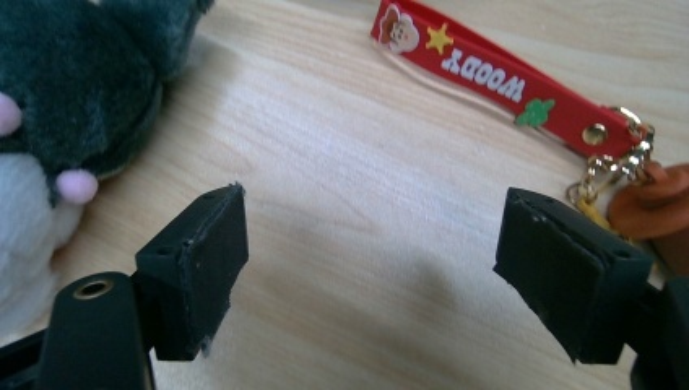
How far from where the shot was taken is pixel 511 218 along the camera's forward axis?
0.090m

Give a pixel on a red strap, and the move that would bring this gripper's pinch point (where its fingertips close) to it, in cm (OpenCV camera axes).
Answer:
(496, 80), offset (5.0, -5.2, 2.2)

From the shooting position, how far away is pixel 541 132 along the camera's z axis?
0.142 meters

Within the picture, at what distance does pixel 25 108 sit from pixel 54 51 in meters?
0.016

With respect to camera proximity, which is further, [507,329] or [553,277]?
[507,329]

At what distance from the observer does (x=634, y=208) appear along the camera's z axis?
4.72 inches

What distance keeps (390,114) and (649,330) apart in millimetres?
102

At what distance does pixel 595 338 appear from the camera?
6.7 cm

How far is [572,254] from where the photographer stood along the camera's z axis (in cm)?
7.0

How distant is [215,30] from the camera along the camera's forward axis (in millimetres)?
148

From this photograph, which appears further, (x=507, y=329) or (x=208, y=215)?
(x=507, y=329)

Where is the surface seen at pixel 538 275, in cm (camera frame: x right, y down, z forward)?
(4.5, 1.8, 8.0)

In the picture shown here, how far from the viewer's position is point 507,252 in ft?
0.301

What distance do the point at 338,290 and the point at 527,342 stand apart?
0.064 metres

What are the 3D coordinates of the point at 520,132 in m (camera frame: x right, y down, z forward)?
(0.072, -0.026, 0.142)

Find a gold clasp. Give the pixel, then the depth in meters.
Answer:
(618, 166), 0.126 meters

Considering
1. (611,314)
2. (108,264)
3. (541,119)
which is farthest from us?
(541,119)

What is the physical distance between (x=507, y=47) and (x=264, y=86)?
0.109 m

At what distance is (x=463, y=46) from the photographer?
13.1 cm
